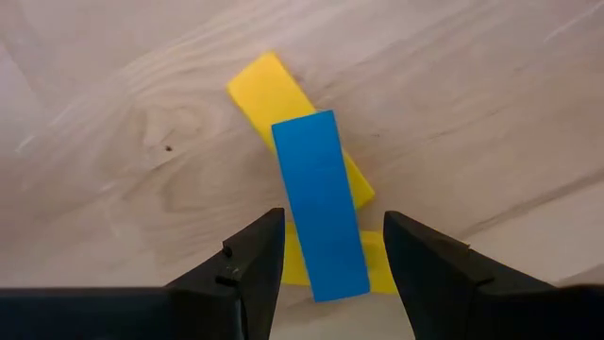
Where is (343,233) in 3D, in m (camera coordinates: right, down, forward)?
(0.015, 0.024, 0.120)

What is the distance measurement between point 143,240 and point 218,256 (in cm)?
10.6

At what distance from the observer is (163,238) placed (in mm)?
155

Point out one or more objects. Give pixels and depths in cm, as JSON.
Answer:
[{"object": "blue block", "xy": [320, 202], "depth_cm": 11.7}]

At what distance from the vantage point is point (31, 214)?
155 mm

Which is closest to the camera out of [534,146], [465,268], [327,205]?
[465,268]

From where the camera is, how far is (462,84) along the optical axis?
135mm

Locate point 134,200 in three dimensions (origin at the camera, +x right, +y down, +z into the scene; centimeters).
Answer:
(-8.5, 1.4, 15.1)

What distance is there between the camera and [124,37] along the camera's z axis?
13.5cm

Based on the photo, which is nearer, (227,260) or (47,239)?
(227,260)

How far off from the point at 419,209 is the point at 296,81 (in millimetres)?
83

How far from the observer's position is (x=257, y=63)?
0.414 ft

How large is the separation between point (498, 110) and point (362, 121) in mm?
61

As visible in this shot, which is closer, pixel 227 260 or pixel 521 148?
pixel 227 260

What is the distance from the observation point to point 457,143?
0.140m

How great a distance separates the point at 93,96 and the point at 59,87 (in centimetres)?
1.6

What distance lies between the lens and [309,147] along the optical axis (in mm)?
114

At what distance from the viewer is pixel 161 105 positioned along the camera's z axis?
14.1 centimetres
